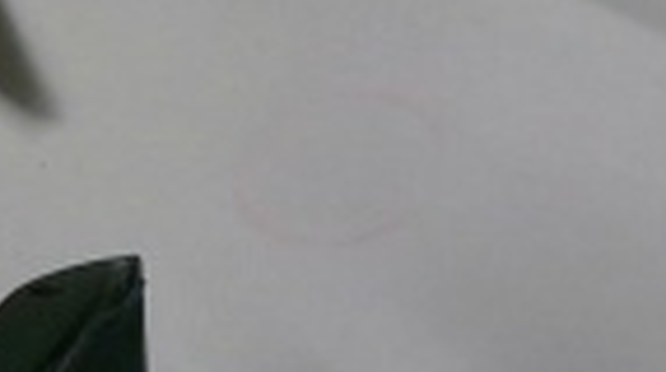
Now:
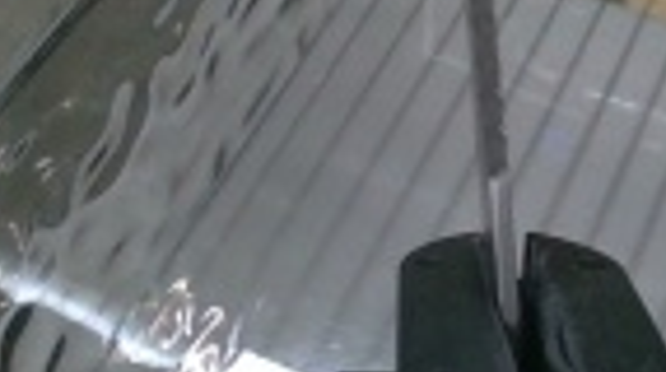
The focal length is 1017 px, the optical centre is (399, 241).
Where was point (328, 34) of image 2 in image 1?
out of view
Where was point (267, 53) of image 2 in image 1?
out of view
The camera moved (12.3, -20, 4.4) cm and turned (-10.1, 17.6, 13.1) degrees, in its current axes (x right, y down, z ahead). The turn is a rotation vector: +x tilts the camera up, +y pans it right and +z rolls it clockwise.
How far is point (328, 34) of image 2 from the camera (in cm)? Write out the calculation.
Same point in image 1: out of view, so can't triangulate
Depth by eye ≈ 24.4 cm
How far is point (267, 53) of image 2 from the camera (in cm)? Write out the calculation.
Same point in image 1: out of view, so can't triangulate
Depth by eye ≈ 22.1 cm
